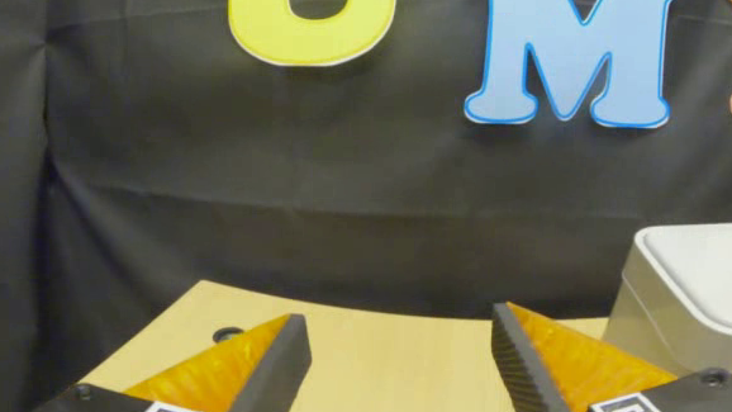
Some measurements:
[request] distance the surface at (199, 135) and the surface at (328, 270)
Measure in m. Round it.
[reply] Straight line: 0.40 m.
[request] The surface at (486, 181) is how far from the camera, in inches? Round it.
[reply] It's about 28 in away.
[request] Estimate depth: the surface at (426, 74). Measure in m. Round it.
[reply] It's roughly 0.66 m from the lens.
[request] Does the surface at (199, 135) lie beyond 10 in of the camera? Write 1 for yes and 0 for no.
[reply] 1
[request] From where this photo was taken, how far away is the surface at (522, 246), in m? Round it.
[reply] The depth is 0.73 m.
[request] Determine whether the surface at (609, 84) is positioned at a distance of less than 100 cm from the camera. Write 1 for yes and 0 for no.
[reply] 1
